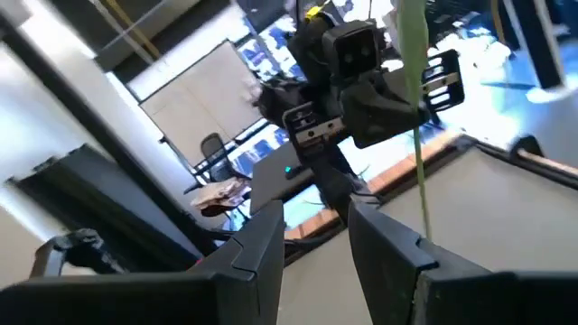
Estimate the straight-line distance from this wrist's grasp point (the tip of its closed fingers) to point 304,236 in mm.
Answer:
796

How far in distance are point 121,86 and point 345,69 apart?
4028 mm

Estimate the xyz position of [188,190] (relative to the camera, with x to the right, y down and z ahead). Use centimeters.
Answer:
(-122.8, 31.6, 337.4)

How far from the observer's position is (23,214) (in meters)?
2.65

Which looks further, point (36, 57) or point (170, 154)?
point (170, 154)

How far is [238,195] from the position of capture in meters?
2.70

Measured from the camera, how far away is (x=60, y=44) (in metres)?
3.28

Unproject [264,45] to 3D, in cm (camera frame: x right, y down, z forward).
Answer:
(-37.0, -141.4, 353.2)

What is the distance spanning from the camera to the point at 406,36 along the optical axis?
184mm

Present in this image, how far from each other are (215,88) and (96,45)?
65.86 inches

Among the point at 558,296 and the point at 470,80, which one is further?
the point at 470,80

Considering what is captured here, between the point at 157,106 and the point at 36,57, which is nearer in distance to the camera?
the point at 36,57

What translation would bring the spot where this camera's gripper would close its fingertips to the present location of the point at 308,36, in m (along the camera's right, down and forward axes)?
(0.005, -0.163, 0.227)

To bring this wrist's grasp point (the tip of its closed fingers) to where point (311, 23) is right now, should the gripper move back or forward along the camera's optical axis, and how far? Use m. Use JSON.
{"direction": "forward", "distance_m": 0.232}

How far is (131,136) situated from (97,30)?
142.2 cm

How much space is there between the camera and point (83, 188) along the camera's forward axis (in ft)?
9.58

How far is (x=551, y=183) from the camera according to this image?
0.55 metres

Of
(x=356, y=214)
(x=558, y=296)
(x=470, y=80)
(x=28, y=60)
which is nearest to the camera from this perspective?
(x=558, y=296)

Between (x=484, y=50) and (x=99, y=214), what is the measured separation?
179.23 inches

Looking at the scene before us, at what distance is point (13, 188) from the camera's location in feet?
8.90

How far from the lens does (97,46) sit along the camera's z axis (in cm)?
354.2

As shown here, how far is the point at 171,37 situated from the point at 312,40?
3.76 m

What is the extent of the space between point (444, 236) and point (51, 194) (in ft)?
11.65

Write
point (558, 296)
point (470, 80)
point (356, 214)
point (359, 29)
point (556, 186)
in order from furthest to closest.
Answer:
point (470, 80) → point (556, 186) → point (359, 29) → point (356, 214) → point (558, 296)

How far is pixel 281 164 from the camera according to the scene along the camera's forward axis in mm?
1422

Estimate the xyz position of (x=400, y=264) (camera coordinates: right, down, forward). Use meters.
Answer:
(0.024, 0.023, 0.066)

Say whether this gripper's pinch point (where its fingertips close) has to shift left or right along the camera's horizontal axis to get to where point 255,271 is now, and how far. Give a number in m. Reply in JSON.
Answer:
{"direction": "left", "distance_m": 0.018}
